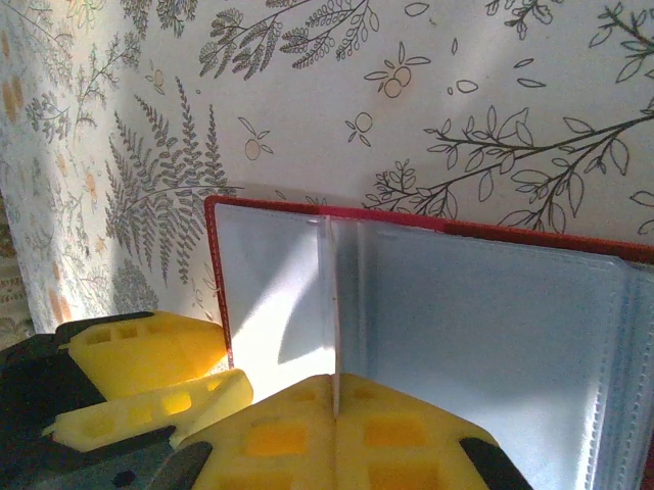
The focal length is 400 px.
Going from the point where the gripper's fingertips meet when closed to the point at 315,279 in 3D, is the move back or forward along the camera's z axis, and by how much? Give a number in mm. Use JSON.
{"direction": "forward", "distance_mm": 35}

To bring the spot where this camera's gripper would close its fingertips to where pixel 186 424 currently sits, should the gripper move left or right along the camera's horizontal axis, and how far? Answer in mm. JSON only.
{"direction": "left", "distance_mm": 47}

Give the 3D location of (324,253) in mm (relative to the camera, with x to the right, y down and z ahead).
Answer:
(-2, 3, 123)

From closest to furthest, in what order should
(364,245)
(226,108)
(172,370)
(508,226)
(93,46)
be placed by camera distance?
(508,226), (364,245), (226,108), (172,370), (93,46)

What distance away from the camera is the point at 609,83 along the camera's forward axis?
7.5 cm

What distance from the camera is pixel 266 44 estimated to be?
13.3 cm

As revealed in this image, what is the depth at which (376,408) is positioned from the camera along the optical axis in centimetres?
7.3

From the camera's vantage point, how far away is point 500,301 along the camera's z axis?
0.090 m

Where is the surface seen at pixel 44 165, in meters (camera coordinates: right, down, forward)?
(-0.244, -0.067, 0.337)

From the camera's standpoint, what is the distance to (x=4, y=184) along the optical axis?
0.461 meters

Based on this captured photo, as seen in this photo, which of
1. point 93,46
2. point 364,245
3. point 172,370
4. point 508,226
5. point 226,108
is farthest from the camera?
point 93,46

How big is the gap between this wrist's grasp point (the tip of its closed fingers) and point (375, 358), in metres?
0.032

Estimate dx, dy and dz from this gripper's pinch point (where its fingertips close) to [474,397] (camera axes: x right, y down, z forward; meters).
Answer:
(0.035, 0.003, 0.007)

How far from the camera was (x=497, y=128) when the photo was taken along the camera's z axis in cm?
9.0

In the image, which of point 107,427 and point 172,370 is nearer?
point 107,427

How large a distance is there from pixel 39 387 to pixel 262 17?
0.520 feet

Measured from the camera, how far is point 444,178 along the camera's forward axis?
0.101 meters

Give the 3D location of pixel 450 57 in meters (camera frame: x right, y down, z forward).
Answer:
(0.028, -0.044, 0.094)

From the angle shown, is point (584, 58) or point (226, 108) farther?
point (226, 108)

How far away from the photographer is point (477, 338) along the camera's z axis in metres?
0.096

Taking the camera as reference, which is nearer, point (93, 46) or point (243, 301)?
point (243, 301)

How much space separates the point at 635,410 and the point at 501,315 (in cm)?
2.9

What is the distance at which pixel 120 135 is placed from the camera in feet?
0.733

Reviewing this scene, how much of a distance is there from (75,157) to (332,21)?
248 millimetres

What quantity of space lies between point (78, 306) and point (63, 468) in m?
0.294
